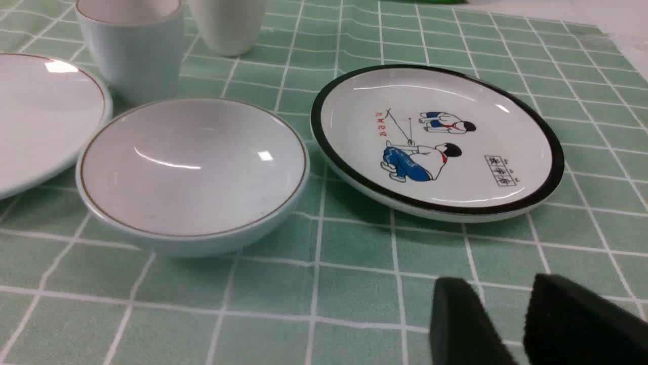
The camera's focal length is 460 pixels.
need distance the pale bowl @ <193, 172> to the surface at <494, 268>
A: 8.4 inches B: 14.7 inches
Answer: A
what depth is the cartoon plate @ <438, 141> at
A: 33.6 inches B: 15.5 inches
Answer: B
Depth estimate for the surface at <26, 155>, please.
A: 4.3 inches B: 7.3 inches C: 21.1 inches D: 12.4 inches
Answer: D
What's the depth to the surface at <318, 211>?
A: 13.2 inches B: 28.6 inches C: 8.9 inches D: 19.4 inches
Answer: A
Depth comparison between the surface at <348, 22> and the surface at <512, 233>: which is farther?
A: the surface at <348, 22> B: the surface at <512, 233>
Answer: A
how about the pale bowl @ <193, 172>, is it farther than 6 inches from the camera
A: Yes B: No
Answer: A
